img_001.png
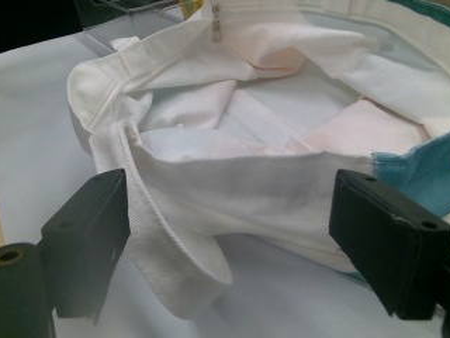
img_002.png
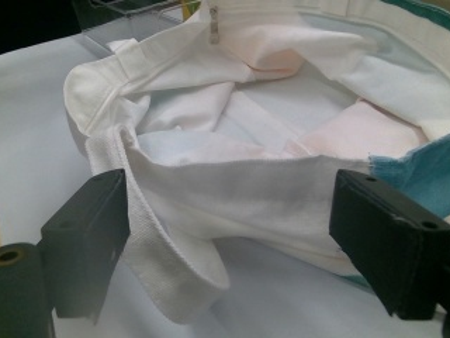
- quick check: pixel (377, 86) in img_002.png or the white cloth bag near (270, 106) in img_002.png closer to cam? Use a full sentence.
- From the camera's viewpoint, the closer of pixel (377, 86) in img_002.png and the white cloth bag near (270, 106) in img_002.png is pixel (377, 86) in img_002.png.
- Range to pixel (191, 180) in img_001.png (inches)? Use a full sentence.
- The depth of pixel (191, 180) in img_001.png is 6.0 inches.
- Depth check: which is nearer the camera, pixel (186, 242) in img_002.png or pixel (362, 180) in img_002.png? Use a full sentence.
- From the camera's viewpoint, the closer of pixel (186, 242) in img_002.png and pixel (362, 180) in img_002.png is pixel (362, 180) in img_002.png.
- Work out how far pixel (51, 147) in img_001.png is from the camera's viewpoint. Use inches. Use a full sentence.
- The depth at pixel (51, 147) in img_001.png is 11.0 inches.
